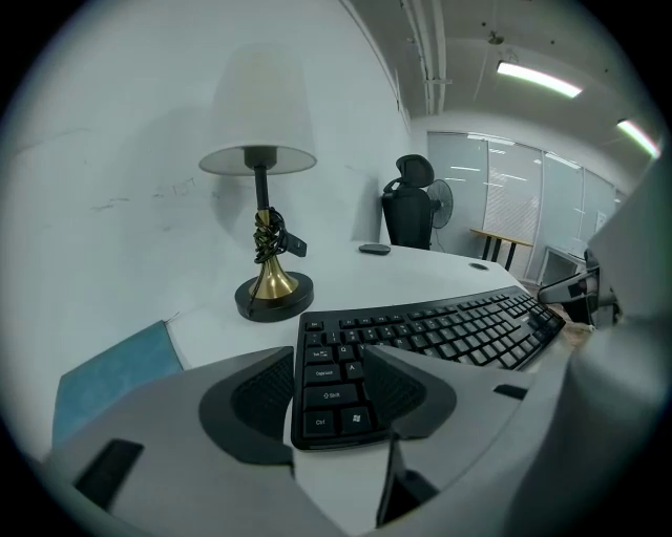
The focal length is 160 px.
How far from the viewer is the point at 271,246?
0.684 feet

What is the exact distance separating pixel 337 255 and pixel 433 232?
2889mm

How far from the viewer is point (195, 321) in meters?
0.181

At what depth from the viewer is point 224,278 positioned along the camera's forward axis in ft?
0.823

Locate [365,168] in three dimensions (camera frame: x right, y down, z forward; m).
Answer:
(0.151, -0.511, 0.722)

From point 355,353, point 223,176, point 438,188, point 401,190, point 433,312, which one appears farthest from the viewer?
point 438,188

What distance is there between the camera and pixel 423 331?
153mm

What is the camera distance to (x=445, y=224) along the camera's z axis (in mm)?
2384

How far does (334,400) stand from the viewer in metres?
0.092

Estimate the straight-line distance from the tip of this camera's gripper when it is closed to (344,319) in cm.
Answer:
6.6

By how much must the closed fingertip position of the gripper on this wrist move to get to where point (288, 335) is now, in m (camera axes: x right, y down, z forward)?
(-0.066, 0.028, 0.069)

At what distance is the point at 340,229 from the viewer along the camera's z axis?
0.602 meters

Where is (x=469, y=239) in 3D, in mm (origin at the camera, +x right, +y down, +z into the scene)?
(2444, -523, 2369)

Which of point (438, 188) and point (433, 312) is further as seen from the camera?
point (438, 188)

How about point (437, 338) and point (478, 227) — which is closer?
point (437, 338)

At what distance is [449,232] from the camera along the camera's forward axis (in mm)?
2515

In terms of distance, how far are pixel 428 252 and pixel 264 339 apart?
585 mm

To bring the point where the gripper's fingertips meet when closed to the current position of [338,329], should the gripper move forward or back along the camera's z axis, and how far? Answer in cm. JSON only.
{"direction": "forward", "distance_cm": 5.1}

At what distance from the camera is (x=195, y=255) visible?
0.663ft

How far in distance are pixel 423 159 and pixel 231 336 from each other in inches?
36.99

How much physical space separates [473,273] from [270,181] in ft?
1.820

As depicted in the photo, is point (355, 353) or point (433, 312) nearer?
point (355, 353)

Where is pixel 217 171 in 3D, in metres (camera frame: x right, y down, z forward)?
(-0.170, -0.139, 0.174)

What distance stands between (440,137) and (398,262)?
337.9 centimetres

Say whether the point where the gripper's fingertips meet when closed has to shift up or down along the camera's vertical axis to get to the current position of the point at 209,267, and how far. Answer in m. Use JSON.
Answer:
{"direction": "up", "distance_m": 0.054}

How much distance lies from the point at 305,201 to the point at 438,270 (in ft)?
1.309

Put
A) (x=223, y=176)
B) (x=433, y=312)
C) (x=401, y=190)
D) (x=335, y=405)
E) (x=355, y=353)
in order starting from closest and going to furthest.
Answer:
(x=335, y=405), (x=355, y=353), (x=433, y=312), (x=223, y=176), (x=401, y=190)
